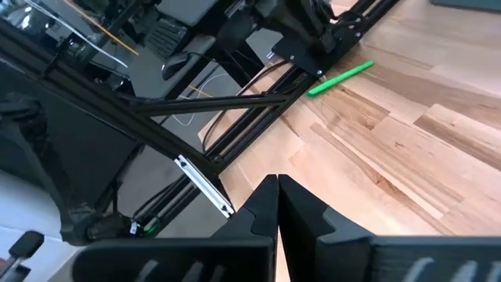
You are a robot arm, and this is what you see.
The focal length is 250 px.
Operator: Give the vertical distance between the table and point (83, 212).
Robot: 156 mm
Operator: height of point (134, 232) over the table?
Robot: 37 mm
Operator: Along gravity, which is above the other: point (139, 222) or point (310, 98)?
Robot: Point (139, 222)
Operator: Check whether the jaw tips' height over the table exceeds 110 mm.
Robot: Yes
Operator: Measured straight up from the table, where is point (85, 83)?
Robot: 307 mm
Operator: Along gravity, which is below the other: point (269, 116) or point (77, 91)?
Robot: Point (269, 116)
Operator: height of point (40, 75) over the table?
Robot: 352 mm
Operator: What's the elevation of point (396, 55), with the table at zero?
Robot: 0 mm
